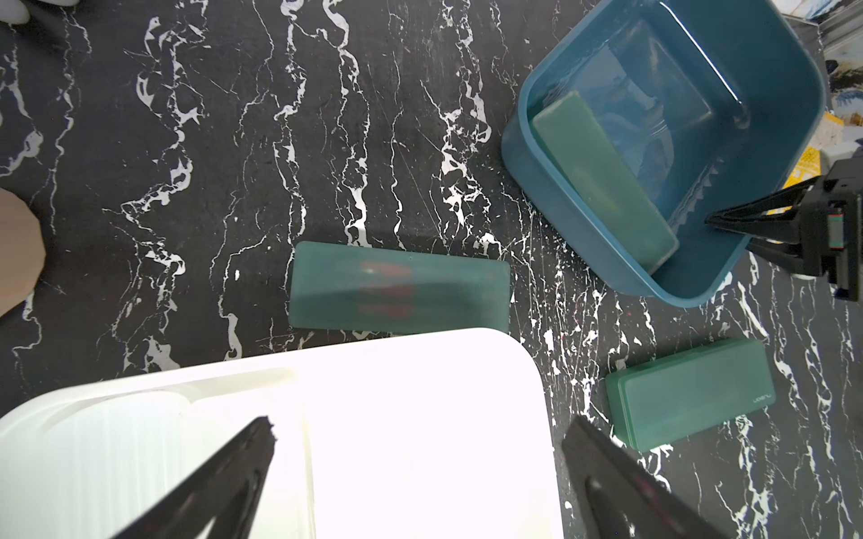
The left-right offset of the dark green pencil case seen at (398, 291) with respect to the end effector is 2.1cm to the left.
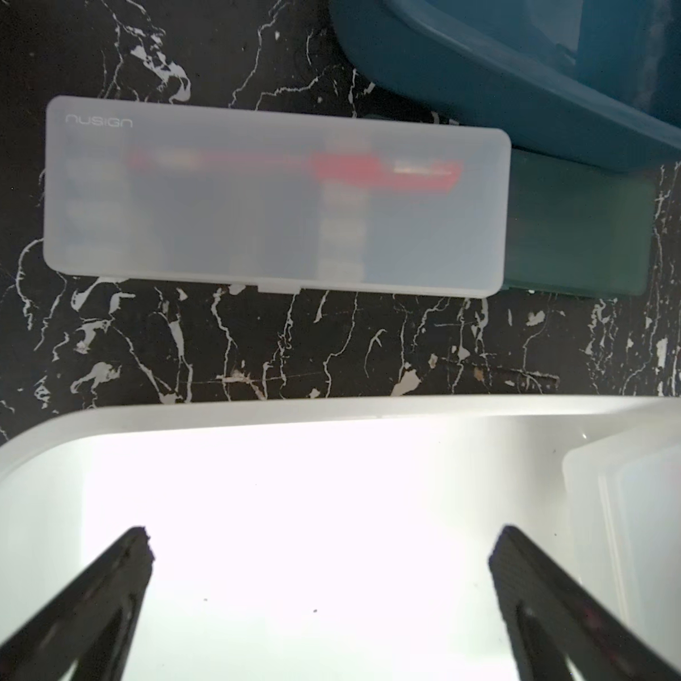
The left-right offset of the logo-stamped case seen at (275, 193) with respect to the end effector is 2.1cm to the left.
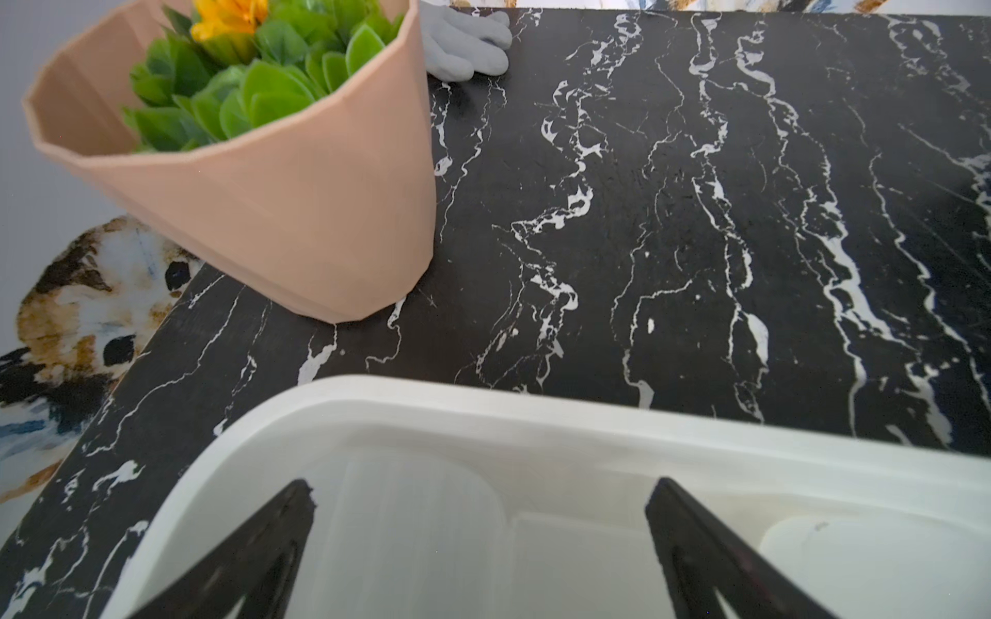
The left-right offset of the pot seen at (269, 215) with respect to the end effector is 7.0cm to the left.
